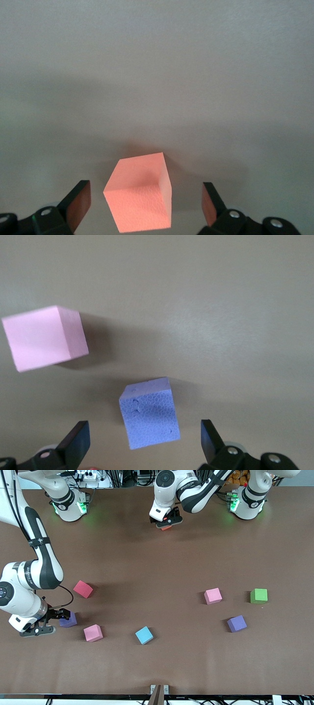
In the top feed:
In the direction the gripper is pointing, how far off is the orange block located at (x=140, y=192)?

It's 0.7 cm.

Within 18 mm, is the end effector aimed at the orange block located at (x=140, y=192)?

Yep

